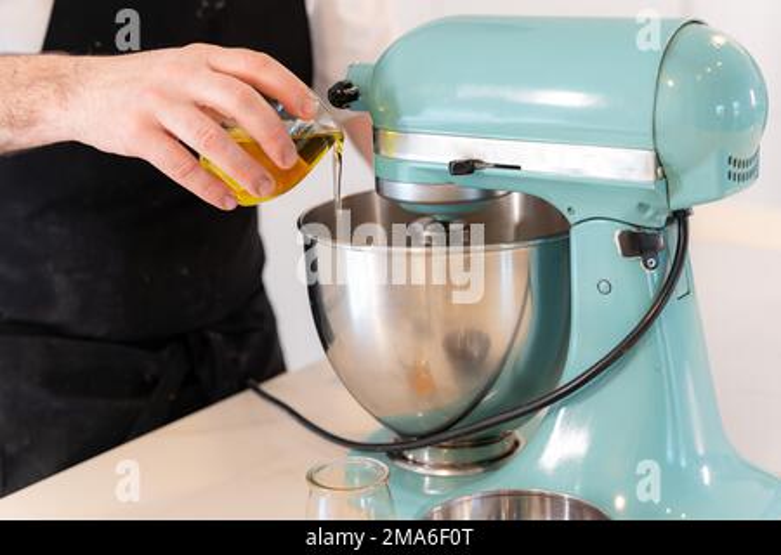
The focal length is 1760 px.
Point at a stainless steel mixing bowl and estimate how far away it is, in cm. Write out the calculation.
Pixel: (438, 314)
Endpoints: (309, 293), (566, 321)
Size in the image = sqrt((566 - 309)^2 + (321 - 293)^2) = 259 px
Real size ≈ 20.0 cm
Distance from the camera = focal length * real size / size in the image = 1760 * 20.0 / 259 = 135.9 cm
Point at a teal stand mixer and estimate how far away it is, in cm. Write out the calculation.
Pixel: (549, 266)
Endpoints: (545, 19), (545, 502)
Size in the image = 502 - 19 = 483 px
Real size ≈ 35.8 cm
Distance from the camera = focal length * real size / size in the image = 1760 * 35.8 / 483 = 130.5 cm
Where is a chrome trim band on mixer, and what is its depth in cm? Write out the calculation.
Pixel: (525, 156)
Endpoints: (375, 143), (660, 167)
Size in the image = sqrt((660 - 375)^2 + (167 - 143)^2) = 286 px
Real size ≈ 20.7 cm
Distance from the camera = focal length * real size / size in the image = 1760 * 20.7 / 286 = 127.4 cm
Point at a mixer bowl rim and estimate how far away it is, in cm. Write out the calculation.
Pixel: (433, 250)
Endpoints: (301, 233), (568, 240)
Size in the image = sqrt((568 - 301)^2 + (240 - 233)^2) = 267 px
Real size ≈ 20.4 cm
Distance from the camera = focal length * real size / size in the image = 1760 * 20.4 / 267 = 134.5 cm
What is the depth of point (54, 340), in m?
1.63
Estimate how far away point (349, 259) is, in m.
1.36
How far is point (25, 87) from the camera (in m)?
1.39
